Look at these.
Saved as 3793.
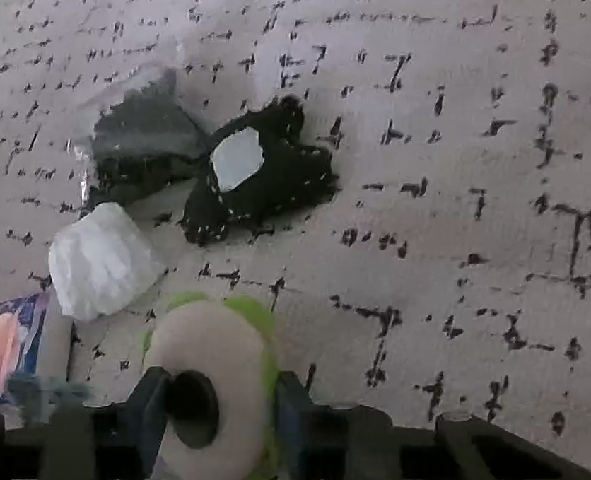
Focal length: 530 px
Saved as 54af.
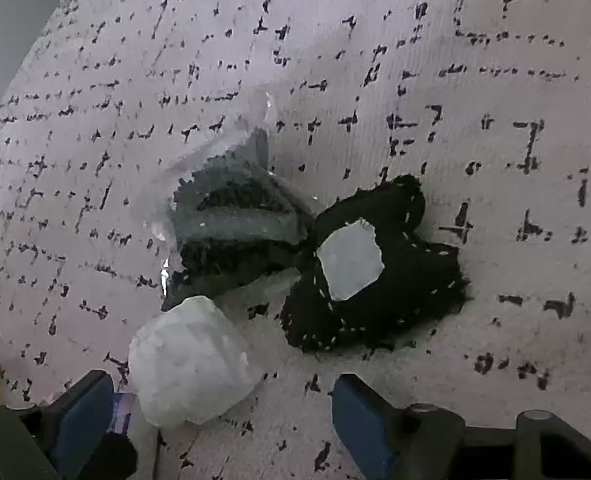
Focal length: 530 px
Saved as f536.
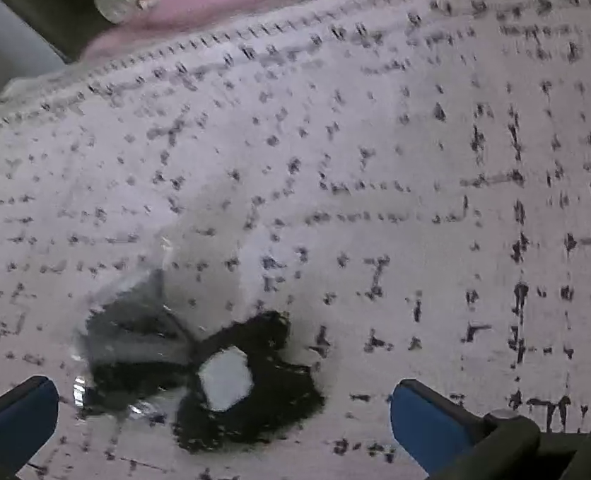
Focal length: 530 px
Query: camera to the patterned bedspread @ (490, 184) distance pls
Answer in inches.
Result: 9.0 inches, roughly.
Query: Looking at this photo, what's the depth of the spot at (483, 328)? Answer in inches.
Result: Looks like 7.5 inches.
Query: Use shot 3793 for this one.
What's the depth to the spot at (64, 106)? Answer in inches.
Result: That's 12.1 inches.
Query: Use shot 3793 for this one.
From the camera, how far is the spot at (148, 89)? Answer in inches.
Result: About 9.3 inches.
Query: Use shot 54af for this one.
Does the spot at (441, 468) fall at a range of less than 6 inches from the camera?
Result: Yes
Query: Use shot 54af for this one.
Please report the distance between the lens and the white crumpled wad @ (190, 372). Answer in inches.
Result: The depth is 6.9 inches.
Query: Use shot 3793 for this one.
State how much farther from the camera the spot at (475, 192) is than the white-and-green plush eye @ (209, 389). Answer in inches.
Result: 1.6 inches, approximately.
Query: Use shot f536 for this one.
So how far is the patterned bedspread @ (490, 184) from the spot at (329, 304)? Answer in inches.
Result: roughly 3.6 inches
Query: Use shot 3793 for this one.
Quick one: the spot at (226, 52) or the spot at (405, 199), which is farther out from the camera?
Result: That's the spot at (226, 52).
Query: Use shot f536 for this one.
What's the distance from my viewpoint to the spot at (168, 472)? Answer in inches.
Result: The depth is 8.1 inches.
